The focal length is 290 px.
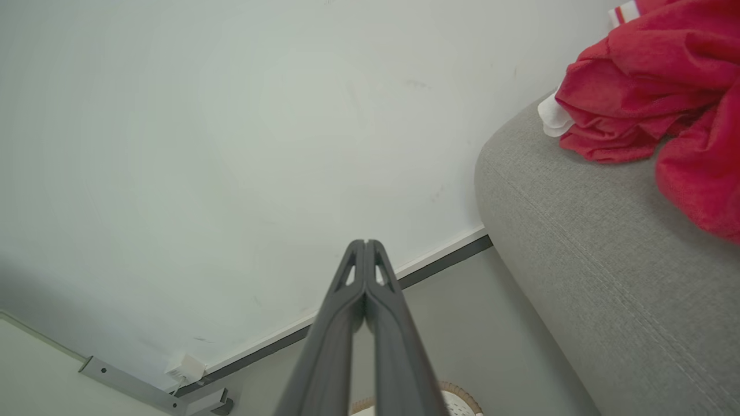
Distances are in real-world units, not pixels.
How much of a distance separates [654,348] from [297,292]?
2.347ft

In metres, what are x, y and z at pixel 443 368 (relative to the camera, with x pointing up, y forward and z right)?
(-0.275, 0.556, 0.153)

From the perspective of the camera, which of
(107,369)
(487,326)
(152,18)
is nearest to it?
(152,18)

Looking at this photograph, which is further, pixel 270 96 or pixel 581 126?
pixel 270 96

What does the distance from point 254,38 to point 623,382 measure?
24.10 inches

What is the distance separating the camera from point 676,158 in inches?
6.52

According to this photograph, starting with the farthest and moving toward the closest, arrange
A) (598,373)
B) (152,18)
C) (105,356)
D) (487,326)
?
(105,356), (487,326), (152,18), (598,373)

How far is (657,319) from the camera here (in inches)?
6.50

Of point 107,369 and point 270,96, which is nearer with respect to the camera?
point 270,96

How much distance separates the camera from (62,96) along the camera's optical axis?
0.48 meters

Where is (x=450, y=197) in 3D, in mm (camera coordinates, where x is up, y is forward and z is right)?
(74, 626, 188)

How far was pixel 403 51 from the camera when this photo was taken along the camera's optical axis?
466 millimetres

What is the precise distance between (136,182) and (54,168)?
17.0cm

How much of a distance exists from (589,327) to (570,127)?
17.8cm

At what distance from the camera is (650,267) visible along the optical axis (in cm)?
17.7

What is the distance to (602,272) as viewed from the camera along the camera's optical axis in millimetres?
206

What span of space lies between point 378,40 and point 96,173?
61.8 cm

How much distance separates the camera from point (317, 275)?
73.9cm

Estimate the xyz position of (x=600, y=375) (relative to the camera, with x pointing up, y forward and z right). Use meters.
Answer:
(-0.116, 0.214, 0.187)

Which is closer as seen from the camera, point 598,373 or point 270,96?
point 598,373

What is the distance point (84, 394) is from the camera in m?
0.66

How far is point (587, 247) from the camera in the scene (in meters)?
0.22

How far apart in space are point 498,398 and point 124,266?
0.89 m
